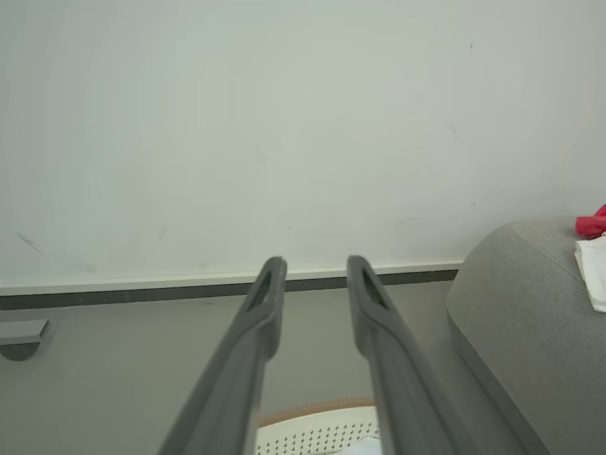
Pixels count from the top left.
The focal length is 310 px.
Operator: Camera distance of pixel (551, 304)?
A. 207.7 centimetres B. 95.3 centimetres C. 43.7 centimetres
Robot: C
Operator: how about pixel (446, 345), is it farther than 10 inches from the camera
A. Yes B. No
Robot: A
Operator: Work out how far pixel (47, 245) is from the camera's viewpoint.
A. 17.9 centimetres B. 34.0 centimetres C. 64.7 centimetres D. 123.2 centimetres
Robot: C
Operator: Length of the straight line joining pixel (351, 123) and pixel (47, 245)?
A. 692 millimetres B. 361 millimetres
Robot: A
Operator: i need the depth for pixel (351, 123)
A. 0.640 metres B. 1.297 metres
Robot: A
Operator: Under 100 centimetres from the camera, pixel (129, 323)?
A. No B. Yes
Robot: B
